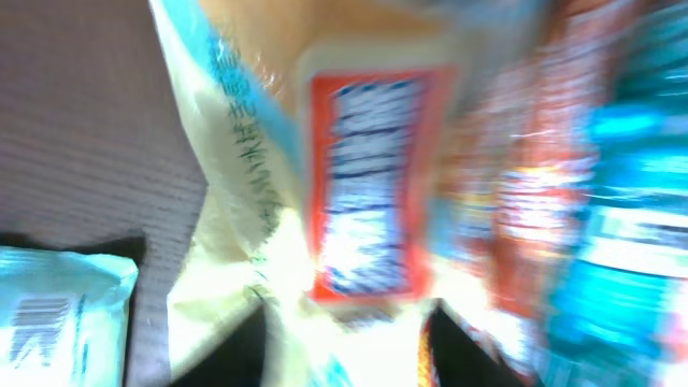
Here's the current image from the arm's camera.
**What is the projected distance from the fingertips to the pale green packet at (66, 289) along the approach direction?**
Close to 0.020 m.

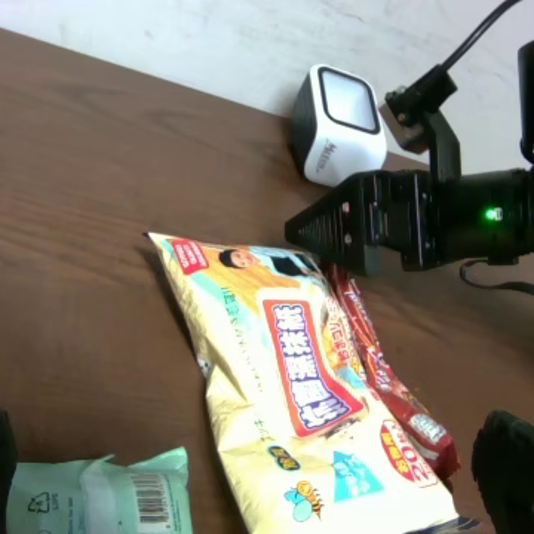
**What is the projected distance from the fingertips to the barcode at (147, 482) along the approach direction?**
Close to 0.074 m.

